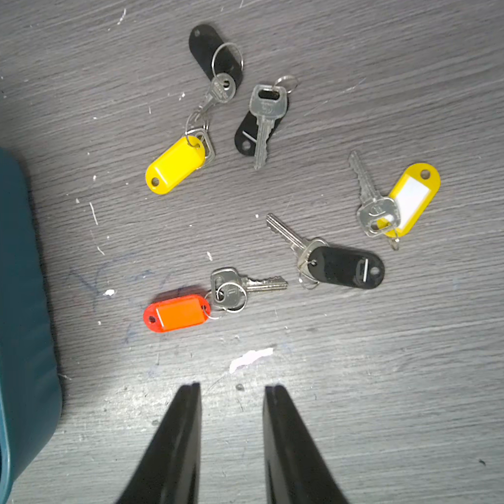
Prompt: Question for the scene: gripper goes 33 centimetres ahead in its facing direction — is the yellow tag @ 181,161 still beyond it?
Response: nope

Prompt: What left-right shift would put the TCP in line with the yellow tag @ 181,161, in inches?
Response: 1.7 inches left

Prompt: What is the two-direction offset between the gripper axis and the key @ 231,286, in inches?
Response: 0.4 inches left, 2.4 inches down

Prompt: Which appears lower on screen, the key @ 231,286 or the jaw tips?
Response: the jaw tips

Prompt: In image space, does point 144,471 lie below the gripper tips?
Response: yep

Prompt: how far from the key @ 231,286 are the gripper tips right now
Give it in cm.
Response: 13.8 centimetres

